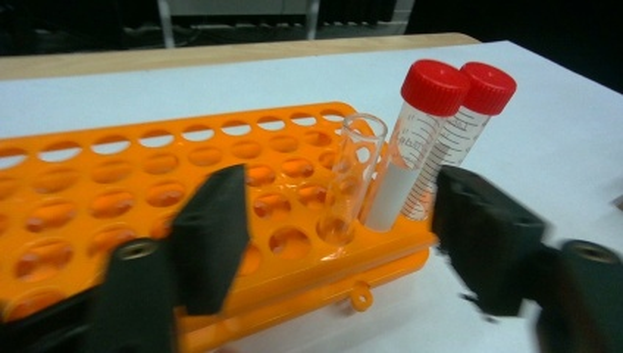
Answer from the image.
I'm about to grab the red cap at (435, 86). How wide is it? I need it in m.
0.020 m

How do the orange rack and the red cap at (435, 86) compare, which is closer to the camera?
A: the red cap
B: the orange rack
A

